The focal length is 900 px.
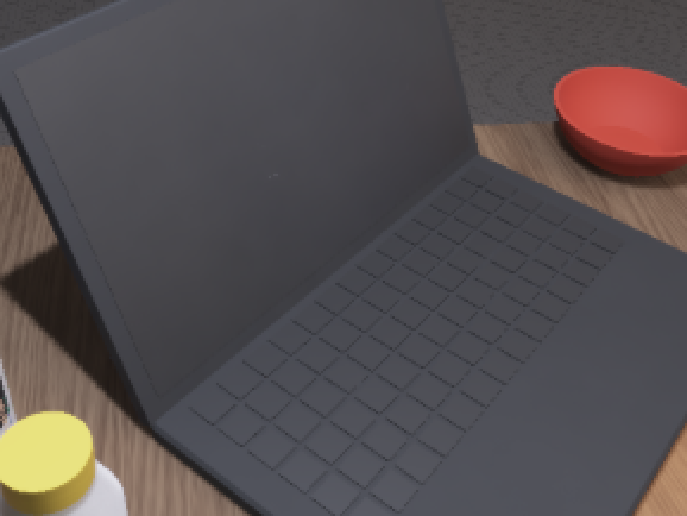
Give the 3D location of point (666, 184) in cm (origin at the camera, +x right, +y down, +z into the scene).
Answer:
(22.7, -5.2, 62.0)

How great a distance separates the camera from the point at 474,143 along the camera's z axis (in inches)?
23.90

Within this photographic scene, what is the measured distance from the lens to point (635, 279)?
52.7 cm

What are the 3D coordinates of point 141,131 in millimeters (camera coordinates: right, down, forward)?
(-92, -58, 408)

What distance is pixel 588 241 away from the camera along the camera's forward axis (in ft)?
1.805

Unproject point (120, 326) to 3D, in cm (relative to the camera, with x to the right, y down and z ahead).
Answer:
(-10.1, 3.1, 41.2)

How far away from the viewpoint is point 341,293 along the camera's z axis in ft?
1.645

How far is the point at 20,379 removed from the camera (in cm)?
46.1

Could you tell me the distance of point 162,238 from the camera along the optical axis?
42.3 centimetres

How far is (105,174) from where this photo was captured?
397 mm

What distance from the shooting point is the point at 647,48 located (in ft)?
8.330

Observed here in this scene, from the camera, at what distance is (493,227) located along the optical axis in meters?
0.553
